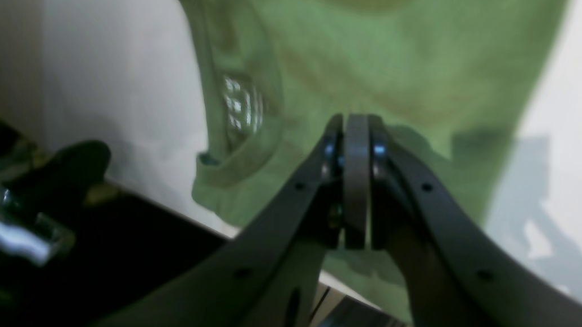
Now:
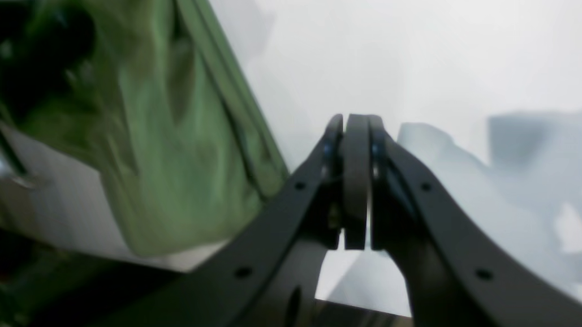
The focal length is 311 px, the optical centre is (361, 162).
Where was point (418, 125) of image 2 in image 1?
[571, 188]
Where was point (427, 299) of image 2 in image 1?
on the gripper
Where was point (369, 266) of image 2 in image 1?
hidden
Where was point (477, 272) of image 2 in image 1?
on the gripper
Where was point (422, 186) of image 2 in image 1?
on the gripper
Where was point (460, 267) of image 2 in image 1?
on the gripper
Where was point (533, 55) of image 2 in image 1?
out of view
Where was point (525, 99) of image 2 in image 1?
out of view
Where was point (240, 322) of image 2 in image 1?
on the gripper
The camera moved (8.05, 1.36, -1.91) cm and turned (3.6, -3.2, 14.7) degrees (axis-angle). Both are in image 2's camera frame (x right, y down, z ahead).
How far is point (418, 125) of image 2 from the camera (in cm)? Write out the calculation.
Match in image 1: (571, 188)
Lens distortion: small
Corrected for the turn = (571, 188) rotated by (-3.6, 3.2, -14.7) degrees = (600, 150)
Disparity in x = 600 - 418 = 182 px
Pixels from centre = 600 - 361 = 239 px
Depth = (focal length * move right - pixels from centre * move ahead) / disparity = (311 * 8.05 - 239 * (-1.91)) / 182 = (2503.55 - (-456.49)) / 182 = 2960.04 / 182 = 16.3 cm
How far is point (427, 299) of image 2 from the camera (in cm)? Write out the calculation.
Match in image 1: it moves with the camera, so can't triangulate
Depth ~ 7.2 cm
